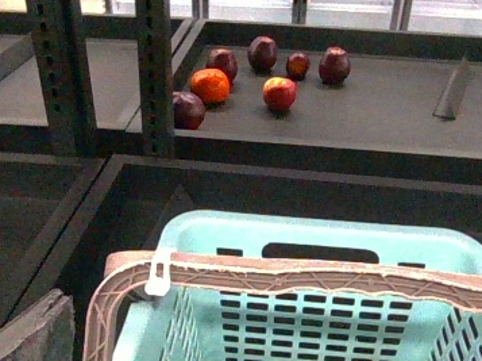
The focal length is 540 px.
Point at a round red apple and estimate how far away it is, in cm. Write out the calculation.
Position in the image: (278, 91)
Edges: (280, 77), (280, 111)
Span in pixels = 111 - 77 = 34 px
Actual span ≈ 7.5 cm
Distance from the camera = focal length · actual span / span in pixels = 540 · 7.5 / 34 = 119.1 cm
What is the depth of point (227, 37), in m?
1.59
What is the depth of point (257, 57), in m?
1.43
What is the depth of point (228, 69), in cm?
132.7
